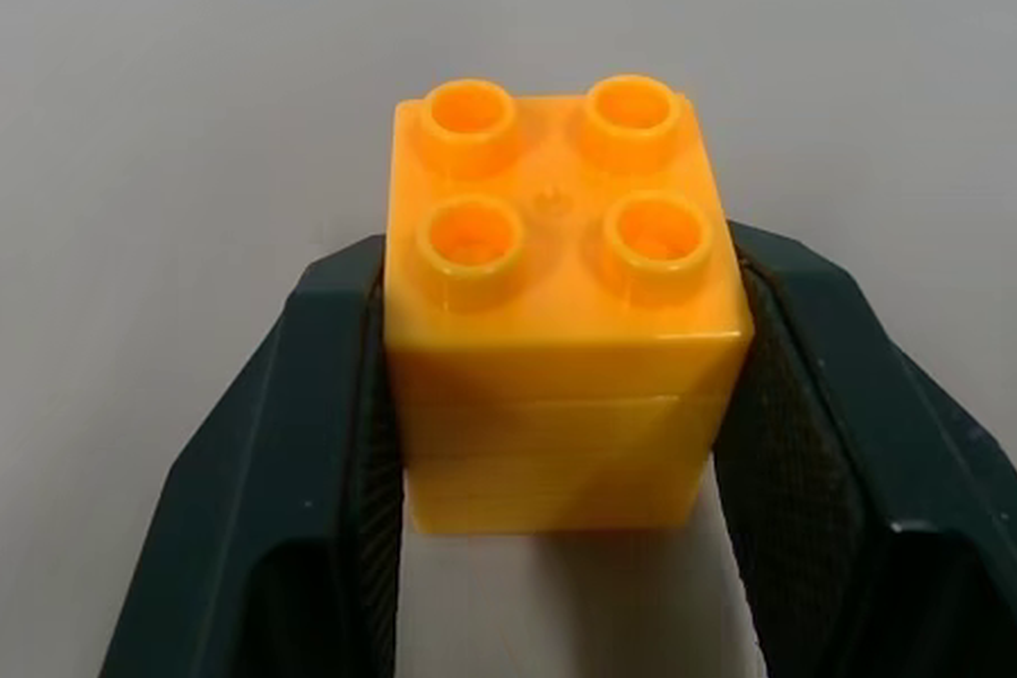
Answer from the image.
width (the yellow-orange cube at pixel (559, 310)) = 3.1 centimetres.
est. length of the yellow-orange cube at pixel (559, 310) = 4.5 centimetres.
